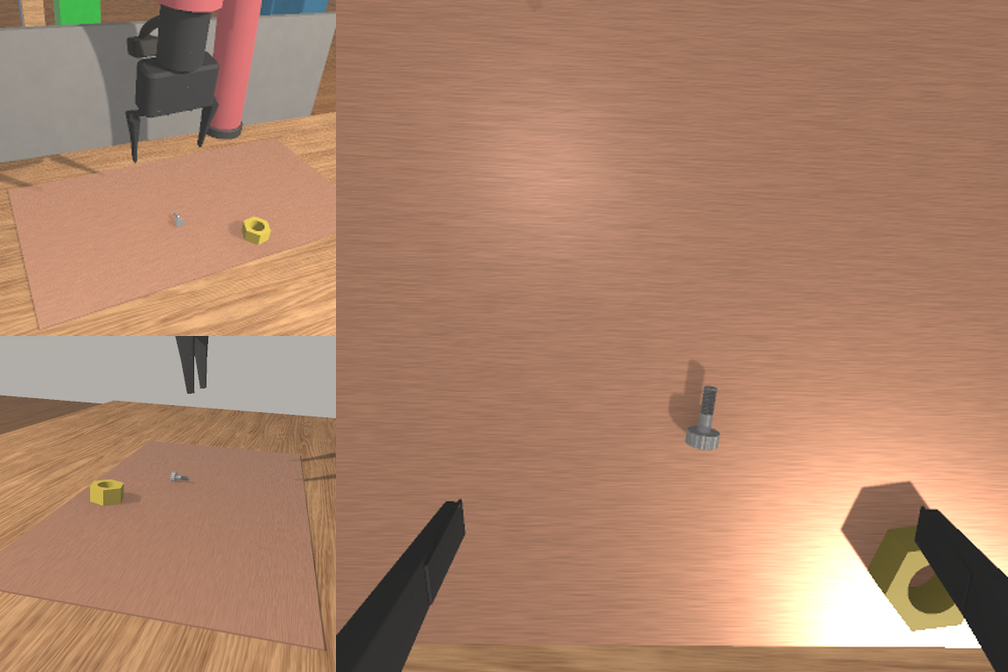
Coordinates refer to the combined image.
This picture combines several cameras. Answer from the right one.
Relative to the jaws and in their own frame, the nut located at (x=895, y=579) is 4 inches to the right, 4 inches down and 4 inches forward.
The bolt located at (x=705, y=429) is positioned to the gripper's right.
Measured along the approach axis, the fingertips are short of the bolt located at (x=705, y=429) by 5 inches.
